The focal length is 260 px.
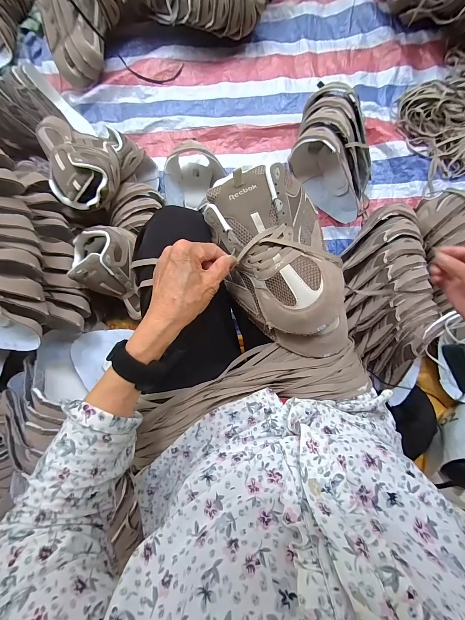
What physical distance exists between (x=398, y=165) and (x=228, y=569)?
100.6 cm

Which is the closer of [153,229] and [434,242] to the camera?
[153,229]

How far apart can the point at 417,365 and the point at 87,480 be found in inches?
32.94

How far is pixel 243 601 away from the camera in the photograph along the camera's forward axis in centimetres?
15.0

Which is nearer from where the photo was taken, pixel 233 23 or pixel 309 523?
pixel 309 523

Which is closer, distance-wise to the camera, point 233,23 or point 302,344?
point 302,344

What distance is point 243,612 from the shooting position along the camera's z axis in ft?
0.481

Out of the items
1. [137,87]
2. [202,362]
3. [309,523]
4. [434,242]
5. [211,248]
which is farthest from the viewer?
[137,87]

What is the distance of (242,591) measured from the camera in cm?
15.4

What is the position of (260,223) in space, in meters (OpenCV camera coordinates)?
(0.035, -0.109, 0.330)

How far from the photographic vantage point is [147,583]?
0.617ft

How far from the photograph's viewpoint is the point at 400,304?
63.3 cm

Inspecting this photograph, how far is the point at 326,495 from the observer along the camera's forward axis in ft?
0.689

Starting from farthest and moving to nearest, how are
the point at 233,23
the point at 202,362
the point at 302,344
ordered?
the point at 233,23, the point at 202,362, the point at 302,344

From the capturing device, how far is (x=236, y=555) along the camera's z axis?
174mm

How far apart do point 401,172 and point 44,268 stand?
101.4cm

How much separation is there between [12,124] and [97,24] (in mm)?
400

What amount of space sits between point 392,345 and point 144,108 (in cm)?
103.6

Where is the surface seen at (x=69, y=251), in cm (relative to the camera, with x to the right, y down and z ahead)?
(-40.2, -14.5, 64.5)

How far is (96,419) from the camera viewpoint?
0.242 metres

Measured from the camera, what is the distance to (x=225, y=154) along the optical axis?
2.776 feet

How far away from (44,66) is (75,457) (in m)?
1.227

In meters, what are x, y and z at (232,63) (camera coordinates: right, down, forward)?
(-0.001, -0.798, 0.847)
